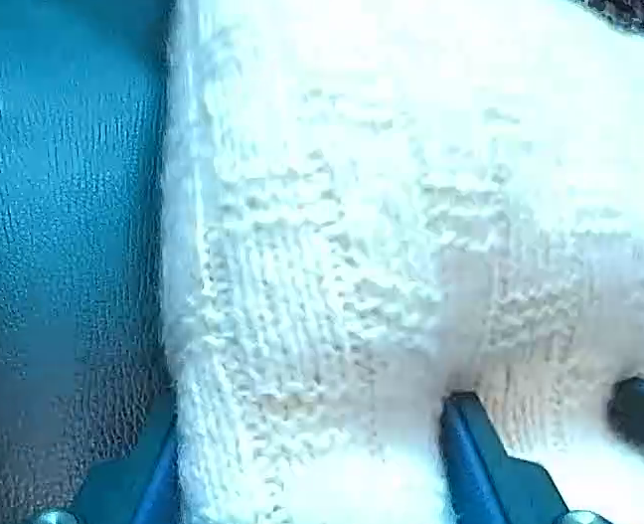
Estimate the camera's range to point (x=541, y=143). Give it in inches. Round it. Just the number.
5
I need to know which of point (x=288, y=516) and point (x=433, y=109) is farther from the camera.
point (x=433, y=109)
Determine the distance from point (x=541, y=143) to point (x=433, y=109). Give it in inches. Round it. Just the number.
1
